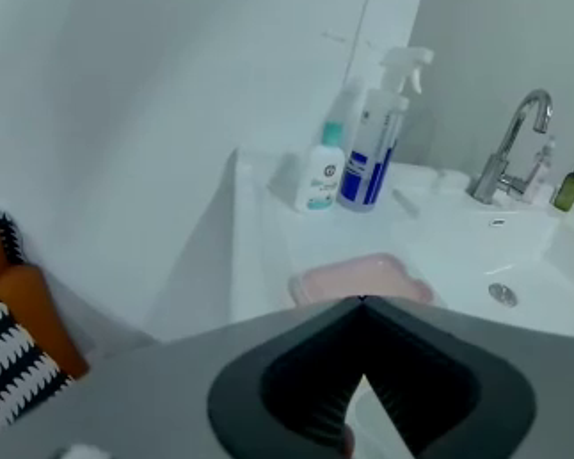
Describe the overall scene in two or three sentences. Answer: The view looks past a dark gripper toward a white sink with a chrome faucet against pale walls. Two bottles, one of them a sprayer, stand on the sink's ledge, and a shallow pink dish sits nearby. At the left edge there is something orange-brown beside a black-and-white patterned item.
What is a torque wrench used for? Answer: It is used to tighten bolts or nuts to a specific torque.
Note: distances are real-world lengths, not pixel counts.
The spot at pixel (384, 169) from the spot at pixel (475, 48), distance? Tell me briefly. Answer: Just about 53.8 cm.
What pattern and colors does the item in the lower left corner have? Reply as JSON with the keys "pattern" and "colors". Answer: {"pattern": "jagged stripes", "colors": ["black", "white"]}
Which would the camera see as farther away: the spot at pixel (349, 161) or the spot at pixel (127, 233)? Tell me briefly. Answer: The spot at pixel (127, 233) is the farther one.
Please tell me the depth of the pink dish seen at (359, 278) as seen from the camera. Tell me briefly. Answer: 25.4 cm from the camera.
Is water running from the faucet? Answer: No, it isn't running.
